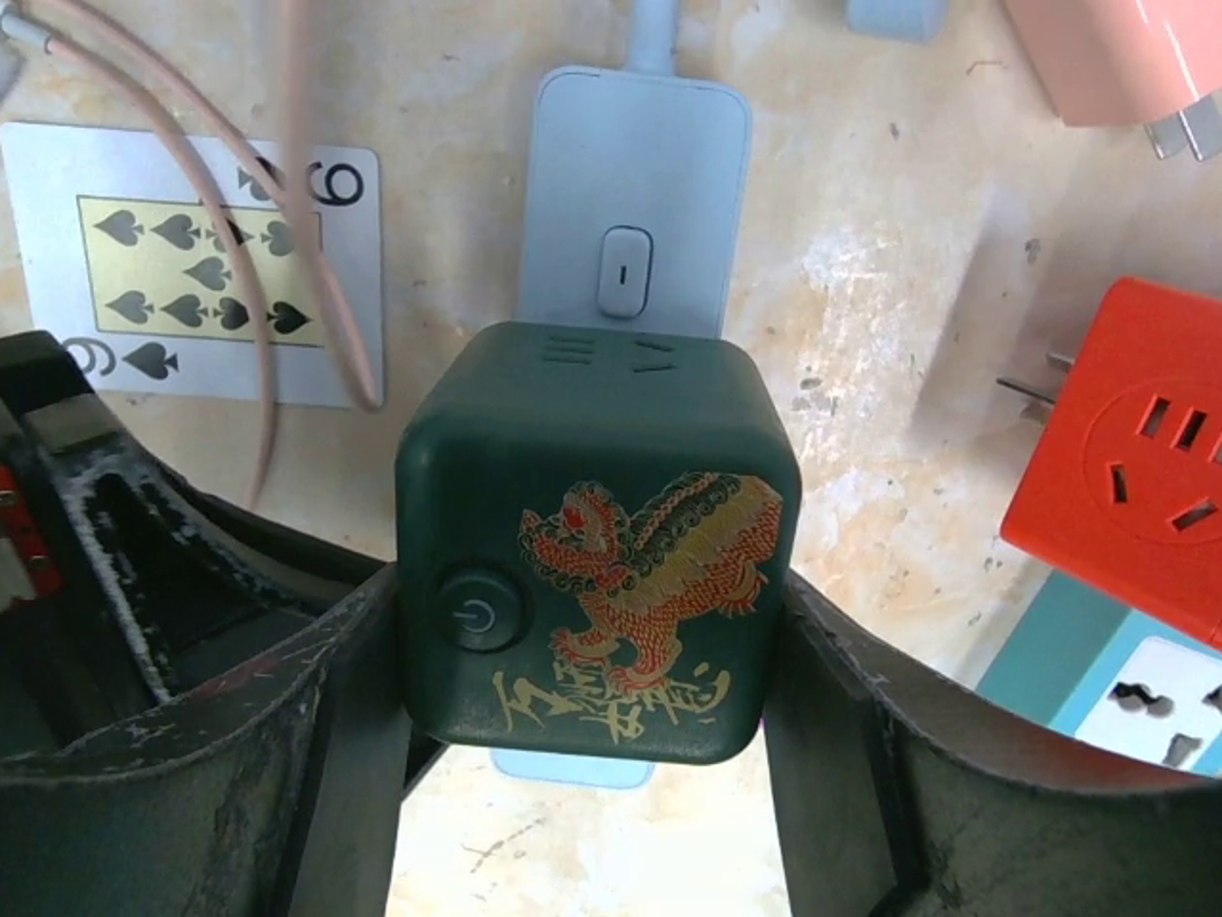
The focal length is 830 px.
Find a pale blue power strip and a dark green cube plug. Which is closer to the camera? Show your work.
Pale blue power strip: pixel (1077, 635), depth ~ 20.7 cm
Dark green cube plug: pixel (600, 472), depth ~ 10.9 cm
Compare the depths: 10.9 < 20.7
Closer to the camera: dark green cube plug
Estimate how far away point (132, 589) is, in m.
0.11
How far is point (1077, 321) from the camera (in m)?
0.20
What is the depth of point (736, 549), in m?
0.11
